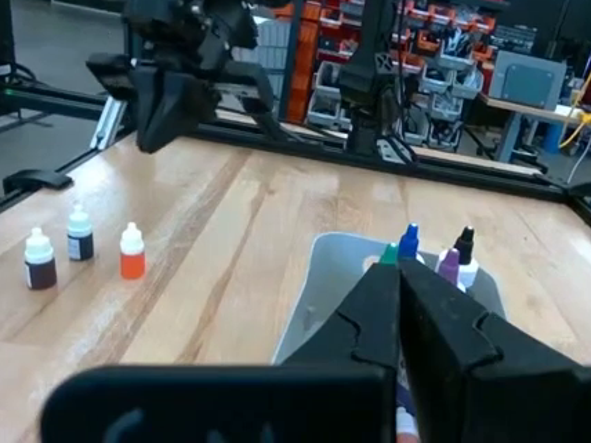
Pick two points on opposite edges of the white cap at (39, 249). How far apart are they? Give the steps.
True size ≈ 2.6 cm
Edges: (39, 228), (39, 262)
Size in the image = 262 - 228 = 34 px
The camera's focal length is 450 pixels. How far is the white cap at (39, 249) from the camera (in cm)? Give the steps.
Distance from the camera = focal length * true size / size in the image = 450 * 2.6 / 34 = 34.4 cm
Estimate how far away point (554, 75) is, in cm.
216.2
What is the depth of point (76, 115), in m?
0.699
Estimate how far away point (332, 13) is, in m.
2.195
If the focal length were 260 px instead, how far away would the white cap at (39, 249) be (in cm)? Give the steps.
Distance from the camera = focal length * true size / size in the image = 260 * 2.6 / 34 = 19.9 cm
